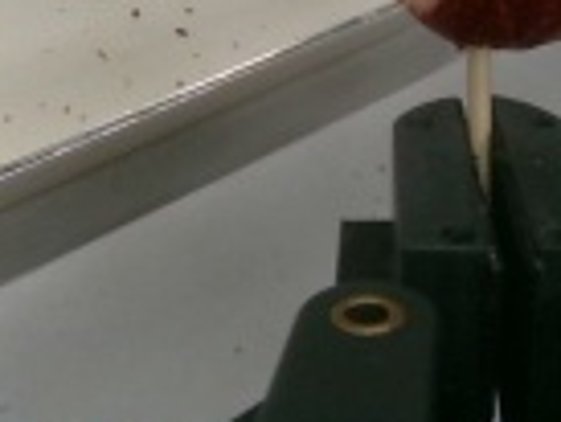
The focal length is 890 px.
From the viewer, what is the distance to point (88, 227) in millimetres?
145

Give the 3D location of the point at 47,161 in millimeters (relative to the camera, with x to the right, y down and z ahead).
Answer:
(-32, -7, 130)

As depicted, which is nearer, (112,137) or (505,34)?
(505,34)

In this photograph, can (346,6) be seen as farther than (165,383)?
Yes

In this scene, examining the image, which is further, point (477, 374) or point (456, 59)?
point (456, 59)

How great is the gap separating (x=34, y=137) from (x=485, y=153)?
0.084m

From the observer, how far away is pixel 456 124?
0.097 meters

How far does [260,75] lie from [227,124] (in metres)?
0.015

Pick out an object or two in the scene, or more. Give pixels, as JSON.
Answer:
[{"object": "thin wooden skewer", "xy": [481, 83]}]

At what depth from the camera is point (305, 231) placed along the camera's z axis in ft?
0.488

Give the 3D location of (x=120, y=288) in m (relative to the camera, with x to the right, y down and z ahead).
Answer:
(-0.024, 0.011, 0.140)

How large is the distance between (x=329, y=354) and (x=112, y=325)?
75mm

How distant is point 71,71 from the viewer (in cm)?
15.7

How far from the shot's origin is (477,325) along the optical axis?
7.7cm

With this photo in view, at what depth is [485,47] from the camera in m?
0.086

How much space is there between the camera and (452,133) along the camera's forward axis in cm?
9.6

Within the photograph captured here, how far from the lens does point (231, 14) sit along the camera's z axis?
169 mm
